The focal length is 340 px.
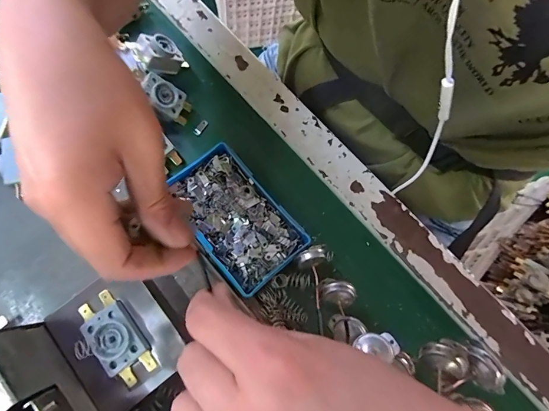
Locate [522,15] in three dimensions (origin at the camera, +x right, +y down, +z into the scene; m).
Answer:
(0.123, -0.095, 0.181)

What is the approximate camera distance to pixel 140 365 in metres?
0.218

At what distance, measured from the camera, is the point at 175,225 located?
0.173 metres

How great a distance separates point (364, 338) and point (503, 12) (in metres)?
0.215

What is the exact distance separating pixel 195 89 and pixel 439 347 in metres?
0.290

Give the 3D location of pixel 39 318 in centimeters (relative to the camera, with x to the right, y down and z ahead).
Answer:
(-17.3, 8.3, 24.0)

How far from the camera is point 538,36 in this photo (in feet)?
0.590

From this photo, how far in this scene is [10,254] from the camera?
24.9 cm

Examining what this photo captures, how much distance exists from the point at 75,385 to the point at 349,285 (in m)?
0.200

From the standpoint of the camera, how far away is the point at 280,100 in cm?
33.3

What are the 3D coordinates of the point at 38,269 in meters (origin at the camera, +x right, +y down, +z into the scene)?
(-0.179, 0.049, 0.247)

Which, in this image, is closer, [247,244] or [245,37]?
[247,244]

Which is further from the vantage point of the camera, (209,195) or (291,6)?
(291,6)

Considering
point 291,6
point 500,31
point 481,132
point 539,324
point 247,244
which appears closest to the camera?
point 500,31

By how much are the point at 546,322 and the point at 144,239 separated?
0.670m

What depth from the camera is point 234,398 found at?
130mm

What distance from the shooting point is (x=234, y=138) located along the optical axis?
0.318m

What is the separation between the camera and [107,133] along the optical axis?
0.447ft

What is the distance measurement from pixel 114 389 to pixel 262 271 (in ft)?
0.429

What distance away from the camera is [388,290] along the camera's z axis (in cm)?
30.1

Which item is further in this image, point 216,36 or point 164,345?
point 216,36

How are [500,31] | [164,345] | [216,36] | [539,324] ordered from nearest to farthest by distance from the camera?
[500,31] → [164,345] → [216,36] → [539,324]

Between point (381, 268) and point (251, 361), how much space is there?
0.199 meters
